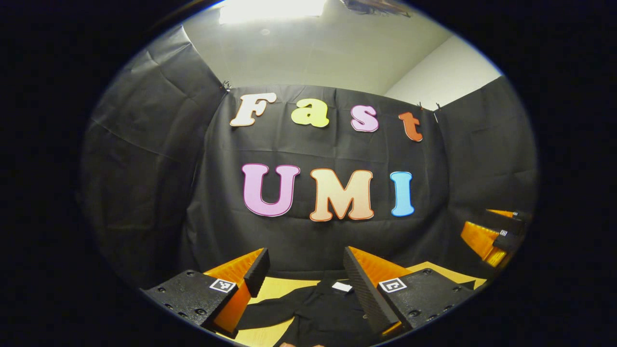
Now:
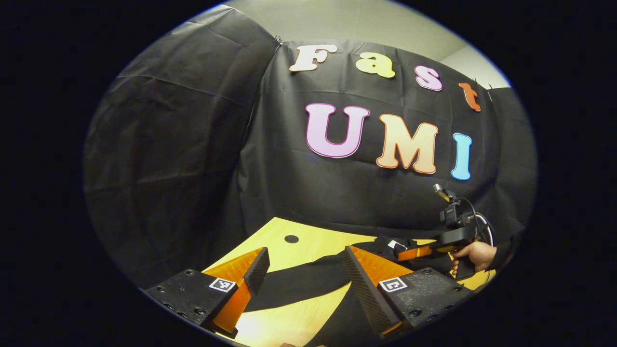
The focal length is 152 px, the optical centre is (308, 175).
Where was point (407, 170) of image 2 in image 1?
[343, 220]
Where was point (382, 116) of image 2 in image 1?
[312, 172]
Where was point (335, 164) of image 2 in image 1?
[272, 221]
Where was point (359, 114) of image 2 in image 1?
[290, 173]
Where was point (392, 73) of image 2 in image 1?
[326, 121]
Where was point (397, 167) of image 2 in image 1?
[332, 219]
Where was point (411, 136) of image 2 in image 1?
[344, 187]
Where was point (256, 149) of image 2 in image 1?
[201, 206]
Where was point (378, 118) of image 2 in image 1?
[309, 175]
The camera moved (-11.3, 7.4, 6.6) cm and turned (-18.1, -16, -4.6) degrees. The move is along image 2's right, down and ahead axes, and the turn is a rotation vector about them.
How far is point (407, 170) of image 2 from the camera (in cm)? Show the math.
Match in image 1: (343, 220)
Lens distortion: too large to triangulate
Depth ~ 60.9 cm
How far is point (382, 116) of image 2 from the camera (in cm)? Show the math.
Match in image 1: (312, 172)
Lens distortion: too large to triangulate
Depth ~ 62.2 cm
